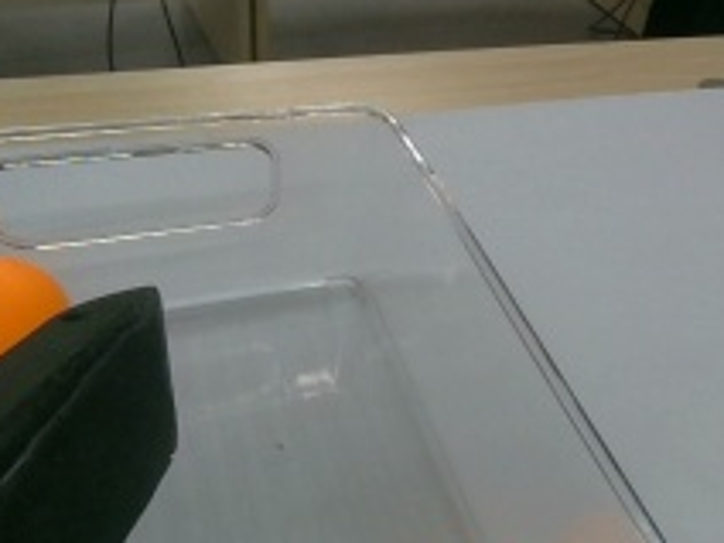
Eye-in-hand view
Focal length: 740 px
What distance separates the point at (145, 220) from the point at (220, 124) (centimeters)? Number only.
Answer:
10
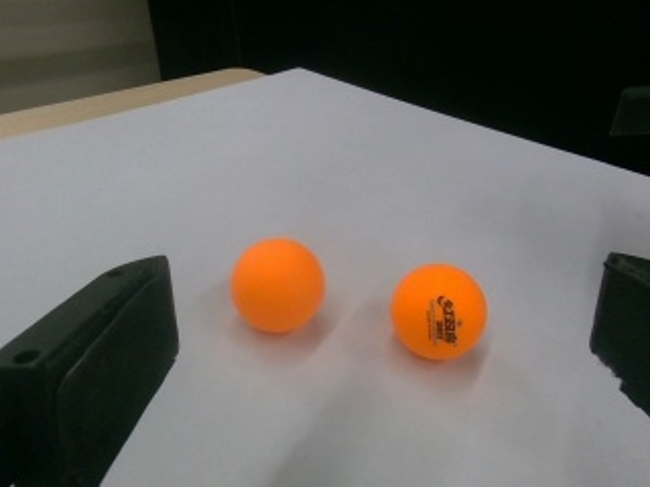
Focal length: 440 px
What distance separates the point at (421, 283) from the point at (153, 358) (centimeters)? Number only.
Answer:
12
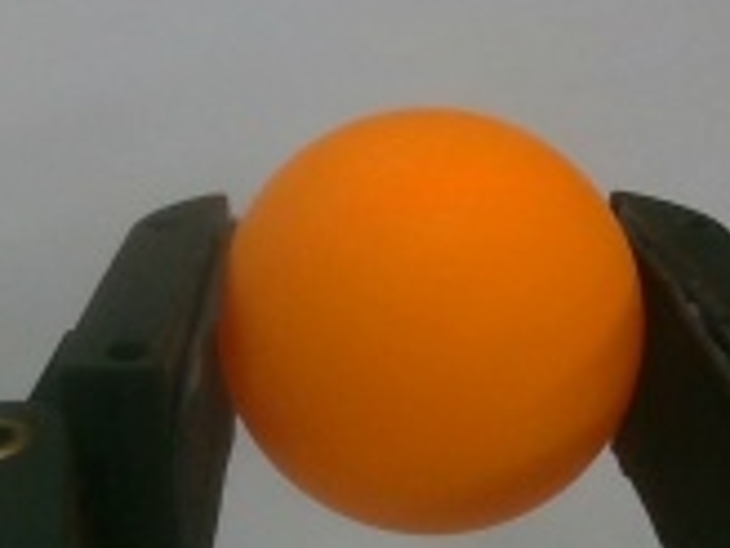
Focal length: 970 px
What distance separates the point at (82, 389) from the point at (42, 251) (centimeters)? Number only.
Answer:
18
